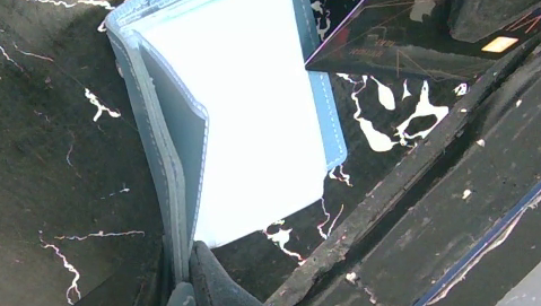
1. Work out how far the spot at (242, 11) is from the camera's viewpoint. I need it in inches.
It's about 6.8 inches away.
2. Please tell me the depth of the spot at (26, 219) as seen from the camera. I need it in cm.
It's about 17.4 centimeters away.
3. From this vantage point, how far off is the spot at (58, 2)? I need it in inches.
About 6.0 inches from the camera.
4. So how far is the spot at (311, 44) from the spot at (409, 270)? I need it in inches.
It's about 6.2 inches.
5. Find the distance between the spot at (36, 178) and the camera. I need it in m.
The depth is 0.170 meters.
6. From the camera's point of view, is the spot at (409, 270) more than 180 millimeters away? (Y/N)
Y
